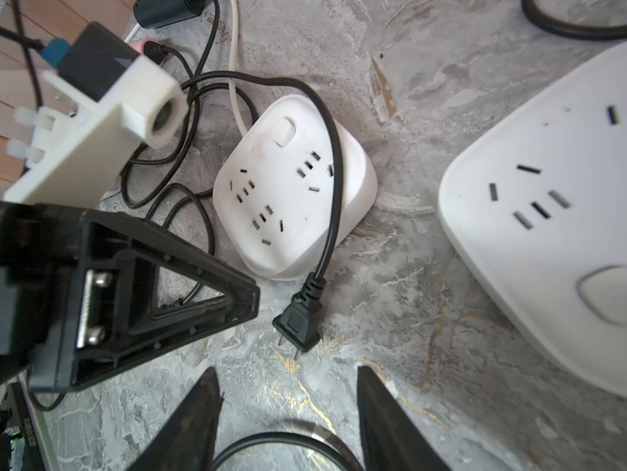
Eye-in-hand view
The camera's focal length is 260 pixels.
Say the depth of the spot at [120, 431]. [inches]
approximately 9.0 inches
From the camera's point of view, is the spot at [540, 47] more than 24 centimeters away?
no
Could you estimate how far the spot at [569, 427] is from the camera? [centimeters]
approximately 11.5 centimeters
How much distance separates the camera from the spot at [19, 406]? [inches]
approximately 11.9 inches
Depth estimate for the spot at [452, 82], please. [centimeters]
approximately 16.2 centimeters
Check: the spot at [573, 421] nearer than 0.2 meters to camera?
yes
